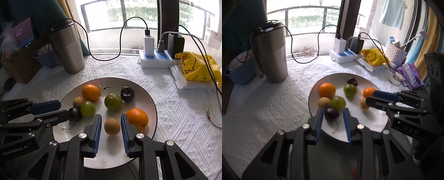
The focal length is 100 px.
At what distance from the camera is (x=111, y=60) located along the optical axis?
12.73 inches

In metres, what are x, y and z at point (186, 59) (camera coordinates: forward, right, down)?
(0.180, 0.179, -0.073)

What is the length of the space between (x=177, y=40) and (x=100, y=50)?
1893 mm

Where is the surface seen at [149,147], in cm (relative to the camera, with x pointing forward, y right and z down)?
(6.2, 2.9, 4.4)

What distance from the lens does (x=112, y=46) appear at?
5.909 feet

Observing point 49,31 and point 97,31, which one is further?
point 97,31

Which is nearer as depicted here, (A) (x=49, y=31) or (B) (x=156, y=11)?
(A) (x=49, y=31)

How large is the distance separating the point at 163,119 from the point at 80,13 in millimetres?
2053

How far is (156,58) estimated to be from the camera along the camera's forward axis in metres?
0.245

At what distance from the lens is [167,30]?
0.831 feet

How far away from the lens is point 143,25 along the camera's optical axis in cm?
143.8

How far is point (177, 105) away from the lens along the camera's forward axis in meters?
0.166

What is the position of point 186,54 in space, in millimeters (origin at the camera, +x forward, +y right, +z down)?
(178, 182, -87)

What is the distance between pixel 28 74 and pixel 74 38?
0.940ft

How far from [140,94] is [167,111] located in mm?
64

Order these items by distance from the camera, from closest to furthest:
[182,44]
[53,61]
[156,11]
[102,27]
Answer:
[182,44]
[53,61]
[156,11]
[102,27]

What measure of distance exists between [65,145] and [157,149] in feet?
0.249

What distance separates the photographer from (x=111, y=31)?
1.600m

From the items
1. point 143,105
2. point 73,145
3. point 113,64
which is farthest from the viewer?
point 113,64

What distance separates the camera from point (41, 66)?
38.8 cm

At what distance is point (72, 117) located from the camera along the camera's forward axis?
0.528 feet

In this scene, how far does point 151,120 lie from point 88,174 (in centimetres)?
12.9
